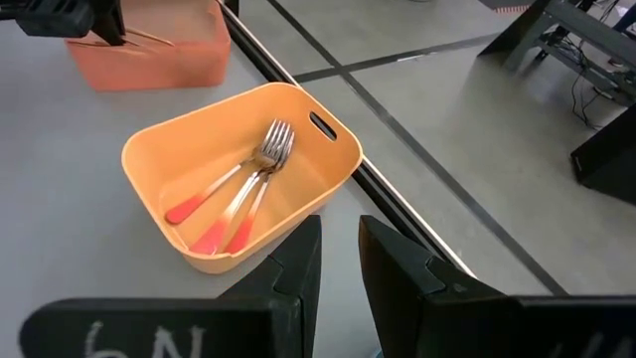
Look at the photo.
<question>Is the yellow bin at [159, 149] out past 20 inches from the camera? (Y/N)</question>
<answer>N.</answer>
<question>Would the point at [332, 251] be farther from the viewpoint than the point at [530, 289]? (Y/N)</question>
<answer>N.</answer>
<question>Identify the one closer to the camera: the point at [77, 221] or the point at [507, 63].</question>
<answer>The point at [77, 221].</answer>
<question>Measure the straight-line distance from the yellow bin at [159, 149] to the point at [507, 63]. No need to be exact.</question>
<answer>Approximately 120 inches.</answer>
<question>The point at [193, 65] is it farther from camera than the point at [304, 272]? (Y/N)</question>
<answer>Y.</answer>
<question>At what distance from the camera does the point at [102, 151] appear? No need to be exact.</question>
<answer>Approximately 14 inches.</answer>
<question>dist the point at [304, 272] to the point at [77, 221]? No need to be exact.</question>
<answer>Approximately 13 inches.</answer>
